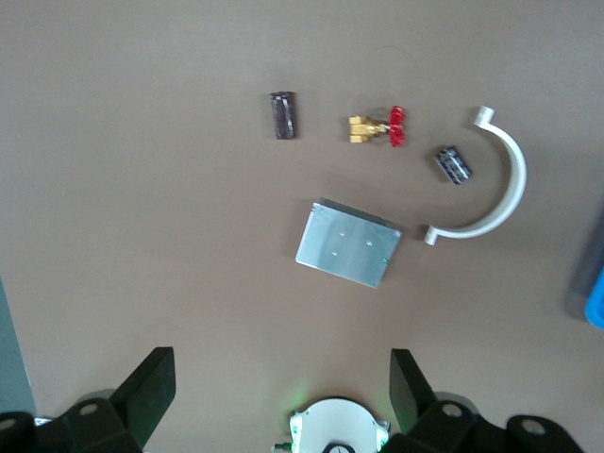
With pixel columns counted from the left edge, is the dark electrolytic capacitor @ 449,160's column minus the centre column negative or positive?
positive
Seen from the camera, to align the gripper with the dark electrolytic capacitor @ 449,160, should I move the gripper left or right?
right
